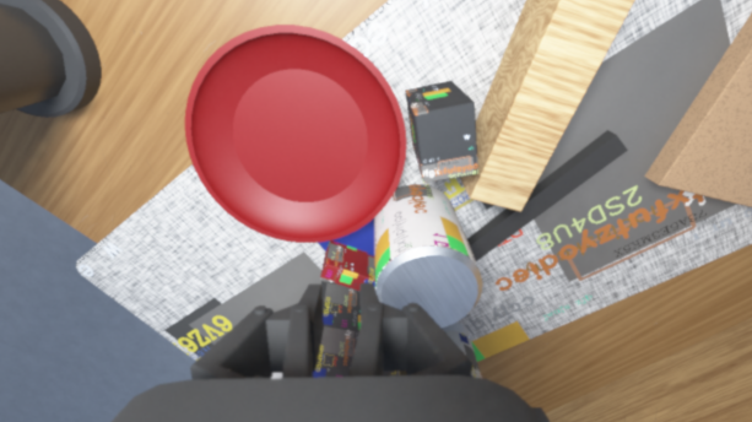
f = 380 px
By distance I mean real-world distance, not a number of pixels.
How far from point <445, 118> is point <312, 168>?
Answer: around 139 mm
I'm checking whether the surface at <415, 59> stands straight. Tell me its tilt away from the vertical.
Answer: around 90°
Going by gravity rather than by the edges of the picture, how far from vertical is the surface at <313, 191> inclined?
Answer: around 90°
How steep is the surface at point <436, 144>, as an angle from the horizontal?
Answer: around 0°
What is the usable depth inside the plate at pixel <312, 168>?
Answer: around 21 mm
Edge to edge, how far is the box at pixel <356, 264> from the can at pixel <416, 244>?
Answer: around 14 mm
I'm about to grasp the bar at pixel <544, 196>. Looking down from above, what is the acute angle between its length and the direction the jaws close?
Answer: around 46°
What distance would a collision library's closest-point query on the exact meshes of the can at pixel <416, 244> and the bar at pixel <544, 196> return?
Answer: around 15 mm
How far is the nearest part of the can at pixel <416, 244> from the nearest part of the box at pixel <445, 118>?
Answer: around 33 mm
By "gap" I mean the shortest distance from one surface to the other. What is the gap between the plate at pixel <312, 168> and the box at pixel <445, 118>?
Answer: around 4 mm
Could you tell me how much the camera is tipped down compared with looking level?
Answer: around 63°
